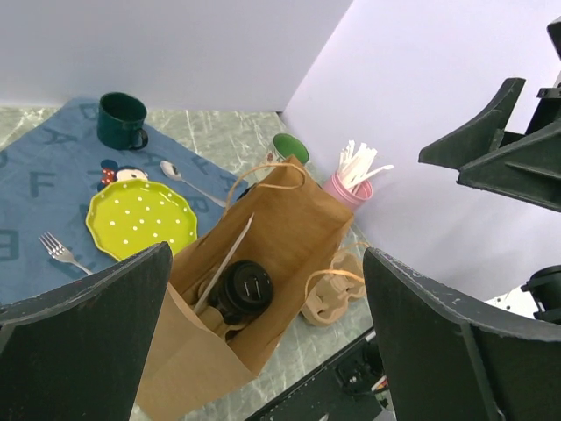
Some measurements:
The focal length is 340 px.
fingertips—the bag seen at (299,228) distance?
36.9 centimeters

